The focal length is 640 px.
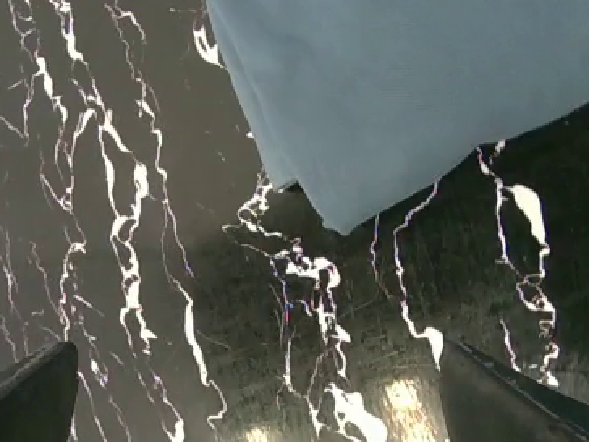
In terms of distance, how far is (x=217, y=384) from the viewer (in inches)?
14.07

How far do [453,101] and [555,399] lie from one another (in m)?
0.166

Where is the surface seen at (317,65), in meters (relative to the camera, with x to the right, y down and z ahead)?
(0.010, -0.067, 0.283)

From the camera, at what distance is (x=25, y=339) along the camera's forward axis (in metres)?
0.454

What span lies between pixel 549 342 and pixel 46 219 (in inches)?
13.15

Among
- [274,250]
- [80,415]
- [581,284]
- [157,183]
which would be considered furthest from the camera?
[80,415]

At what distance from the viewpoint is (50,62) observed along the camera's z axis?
43.2 cm

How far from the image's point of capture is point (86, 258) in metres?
0.415

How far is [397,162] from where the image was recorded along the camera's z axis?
0.869 ft

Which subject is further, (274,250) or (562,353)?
(274,250)

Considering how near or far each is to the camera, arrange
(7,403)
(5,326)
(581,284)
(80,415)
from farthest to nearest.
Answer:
(5,326) → (80,415) → (581,284) → (7,403)

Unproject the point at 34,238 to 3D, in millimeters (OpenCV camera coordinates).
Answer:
(-186, 13, 445)

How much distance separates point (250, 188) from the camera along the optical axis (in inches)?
13.53

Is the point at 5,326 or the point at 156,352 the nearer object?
the point at 156,352

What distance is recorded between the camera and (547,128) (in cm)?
26.4

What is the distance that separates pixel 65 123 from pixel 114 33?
71 millimetres

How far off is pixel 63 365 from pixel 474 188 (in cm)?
19.8

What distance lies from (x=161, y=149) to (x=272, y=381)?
0.151 meters

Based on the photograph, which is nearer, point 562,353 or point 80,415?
point 562,353

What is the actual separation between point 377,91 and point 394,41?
0.81 inches

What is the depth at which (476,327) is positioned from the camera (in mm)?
279

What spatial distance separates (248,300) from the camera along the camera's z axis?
1.133 feet

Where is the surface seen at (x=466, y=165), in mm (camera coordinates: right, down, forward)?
(74, -23, 282)
